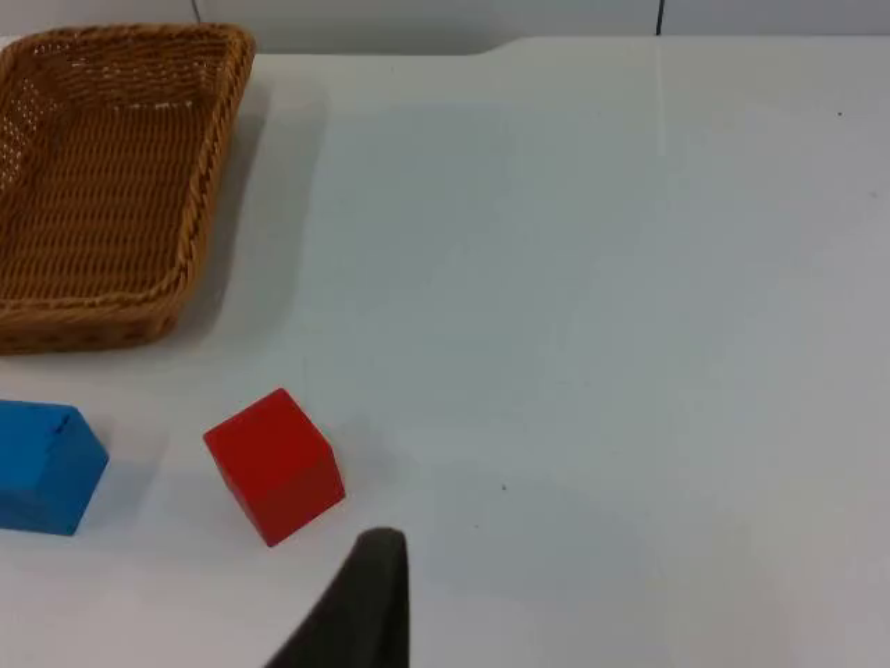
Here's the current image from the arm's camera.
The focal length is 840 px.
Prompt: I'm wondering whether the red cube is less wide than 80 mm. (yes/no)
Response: yes

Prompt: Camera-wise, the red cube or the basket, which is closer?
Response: red cube

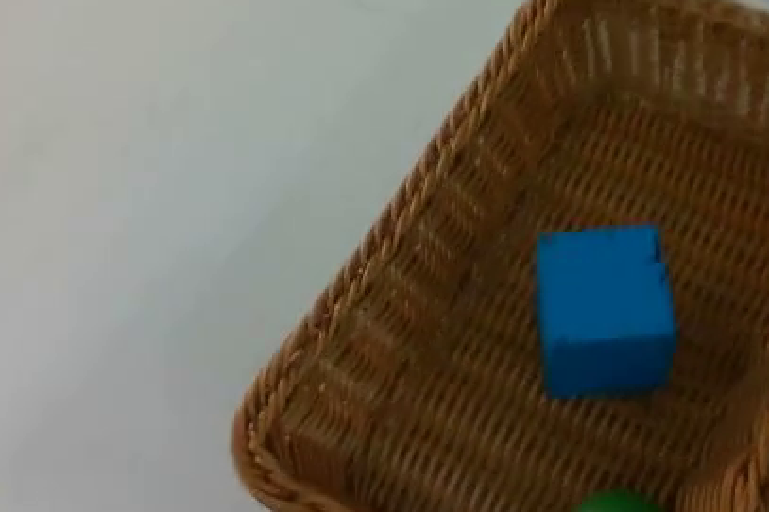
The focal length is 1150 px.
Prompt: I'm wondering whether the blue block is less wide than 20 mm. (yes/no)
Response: no

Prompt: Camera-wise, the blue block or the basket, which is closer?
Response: blue block

